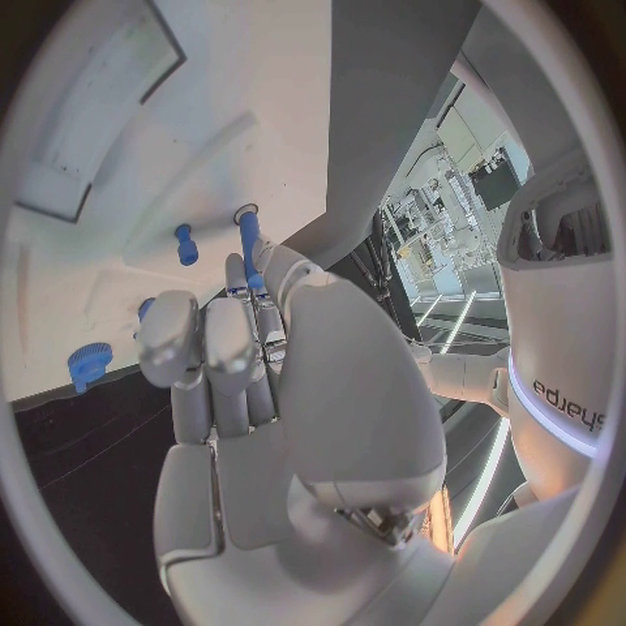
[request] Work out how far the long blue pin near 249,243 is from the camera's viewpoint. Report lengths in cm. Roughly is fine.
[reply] 12 centimetres
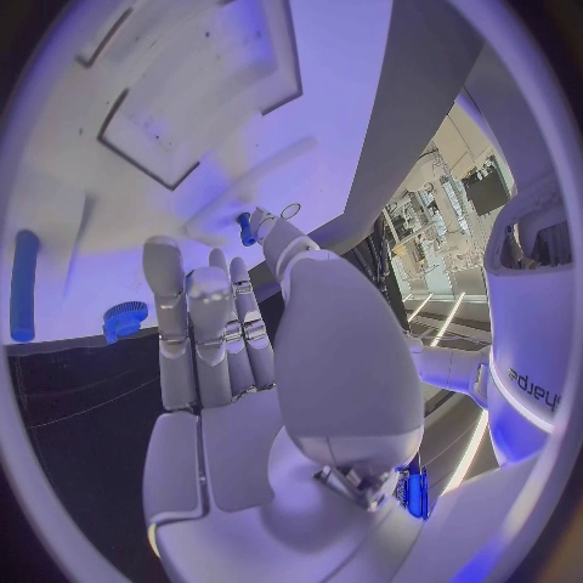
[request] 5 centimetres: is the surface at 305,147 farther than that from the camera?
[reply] yep
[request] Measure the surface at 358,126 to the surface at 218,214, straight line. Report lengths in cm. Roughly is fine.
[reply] 12 centimetres
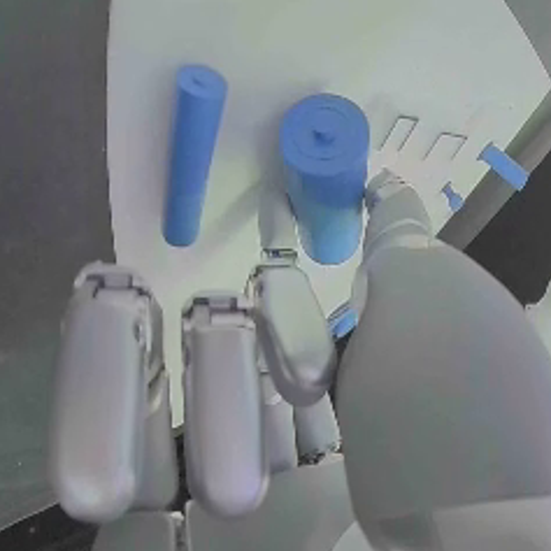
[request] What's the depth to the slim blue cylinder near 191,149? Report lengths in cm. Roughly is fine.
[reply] 8 centimetres
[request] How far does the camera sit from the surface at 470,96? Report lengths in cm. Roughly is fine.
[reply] 16 centimetres
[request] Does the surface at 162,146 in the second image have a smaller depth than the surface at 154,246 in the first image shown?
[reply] yep
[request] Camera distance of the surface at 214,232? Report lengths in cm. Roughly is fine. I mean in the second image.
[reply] 13 centimetres
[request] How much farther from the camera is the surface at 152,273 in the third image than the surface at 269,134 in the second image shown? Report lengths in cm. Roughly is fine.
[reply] 6 centimetres
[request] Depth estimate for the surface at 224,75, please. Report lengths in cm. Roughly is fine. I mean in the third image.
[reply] 9 centimetres
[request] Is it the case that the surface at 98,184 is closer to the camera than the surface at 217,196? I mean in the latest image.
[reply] yep
